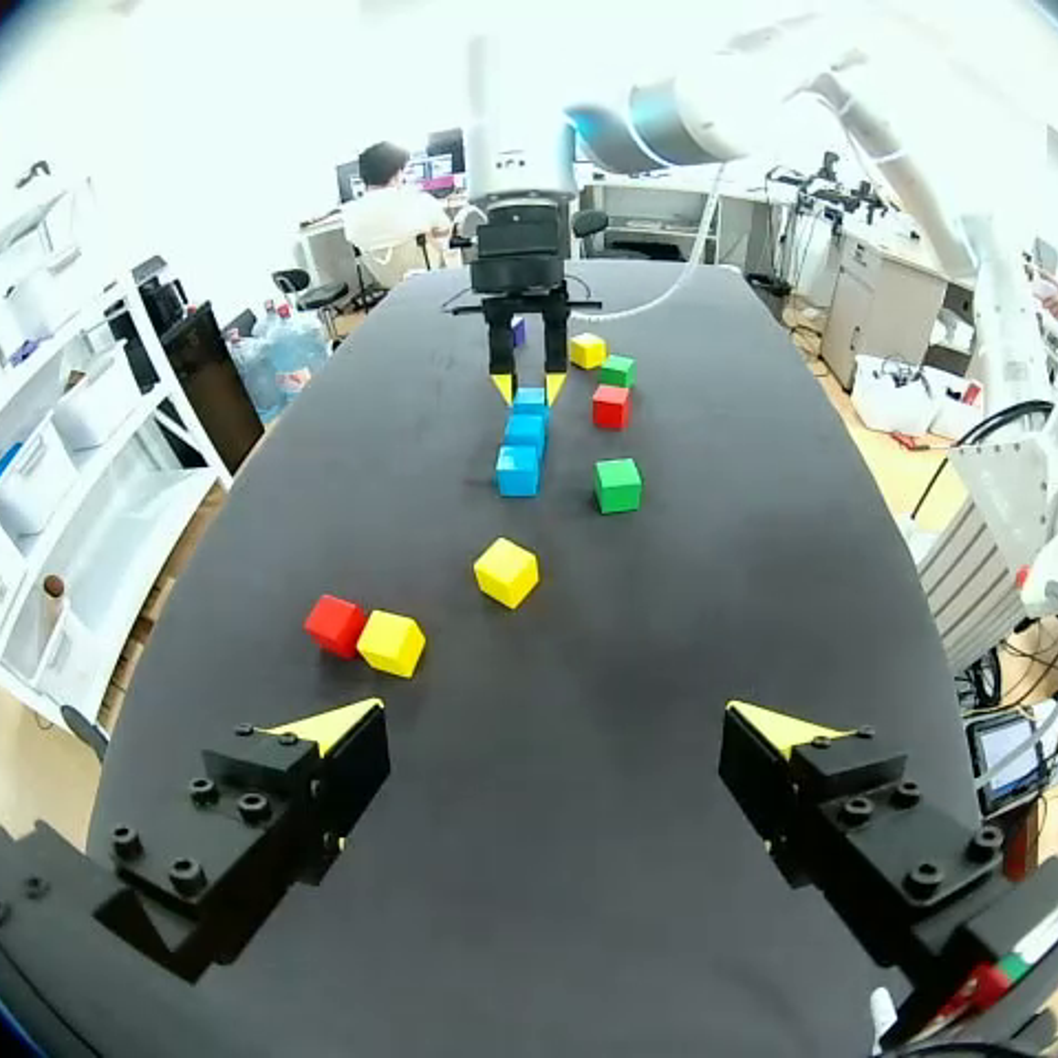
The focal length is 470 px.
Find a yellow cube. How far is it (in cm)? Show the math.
Location: (510, 574)
Opposite edges: (484, 554), (529, 589)
Apparent span = sqrt((529 - 484)^2 + (589 - 554)^2) = 57 px
Actual span ≈ 3.9 cm
Depth = focal length * actual span / apparent span = 470 * 3.9 / 57 = 32.2 cm
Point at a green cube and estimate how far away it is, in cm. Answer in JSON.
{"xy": [616, 474], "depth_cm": 35.9}
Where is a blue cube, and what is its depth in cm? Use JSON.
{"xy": [519, 468], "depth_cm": 37.0}
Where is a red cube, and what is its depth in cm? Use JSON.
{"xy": [333, 622], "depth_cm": 28.3}
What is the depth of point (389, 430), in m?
0.464
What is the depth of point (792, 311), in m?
2.240
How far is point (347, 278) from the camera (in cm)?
258.8
